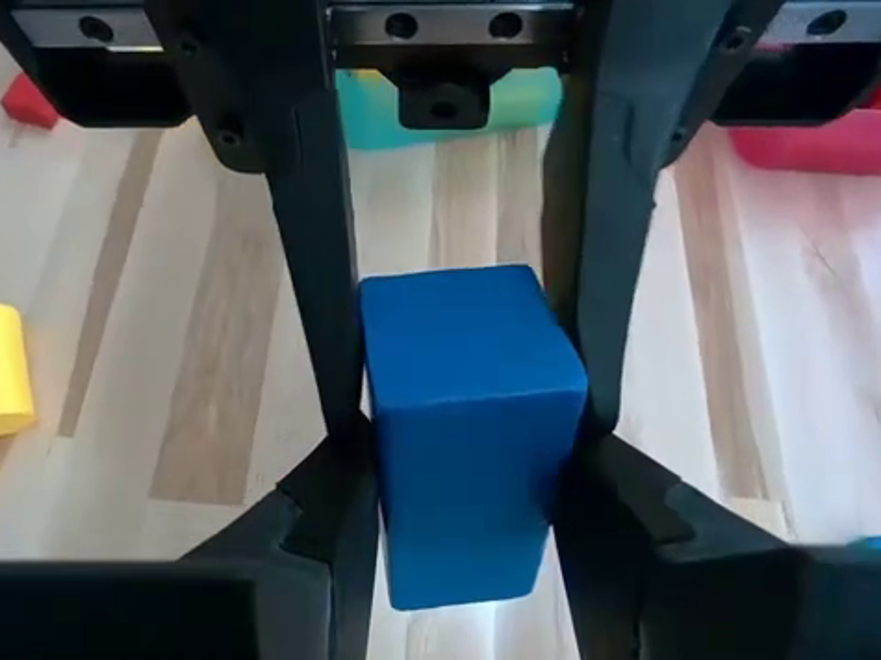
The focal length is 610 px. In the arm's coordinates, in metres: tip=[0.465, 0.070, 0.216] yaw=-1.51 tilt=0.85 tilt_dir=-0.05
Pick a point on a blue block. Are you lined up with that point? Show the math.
Blue block: at (477, 373)
Where the gripper would land if lowered straight down: (444, 439)
Gap right in the picture ≈ -0.002 m
Gap up in the picture ≈ 0.000 m
Picture right, in the arm's axes = (cos(yaw), sin(yaw)) = (cos(-1.51), sin(-1.51)) = (0.061, -0.998)
Picture up, in the arm's axes = (-sin(yaw), cos(yaw)) = (0.998, 0.061)
Move = gap right × picture right + gap up × picture up = -0.002 × (0.061, -0.998) + 0.000 × (0.998, 0.061) = (0.000, 0.002) m
Target = tip + move = (0.465, 0.070) + (0.000, 0.002) = (0.465, 0.072) m
Distance to move = √(0.000² + 0.002²) = 0.002 m
Lined up (within 0.02 m)? 0.002 < 0.02, so yes
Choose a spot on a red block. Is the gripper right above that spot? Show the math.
Red block: at (28, 108)
Where the gripper would land if lowered straight down: (444, 439)
Gap right in the picture ≈ -0.209 m
Gap up in the picture ≈ 0.258 m
Picture right, in the arm's axes = (cos(yaw), sin(yaw)) = (cos(-1.51), sin(-1.51)) = (0.061, -0.998)
Picture up, in the arm's axes = (-sin(yaw), cos(yaw)) = (0.998, 0.061)
Move = gap right × picture right + gap up × picture up = -0.209 × (0.061, -0.998) + 0.258 × (0.998, 0.061) = (0.245, 0.224) m
Target = tip + move = (0.465, 0.070) + (0.245, 0.224) = (0.710, 0.294) m
Distance to move = √(0.245² + 0.224²) = 0.332 m
Lined up (within 0.02 m)? 0.332 ≥ 0.02, so no
